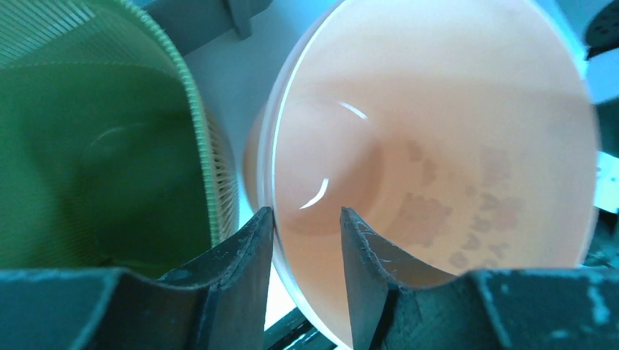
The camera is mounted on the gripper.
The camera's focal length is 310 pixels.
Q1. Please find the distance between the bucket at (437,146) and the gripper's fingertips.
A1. Around 173mm

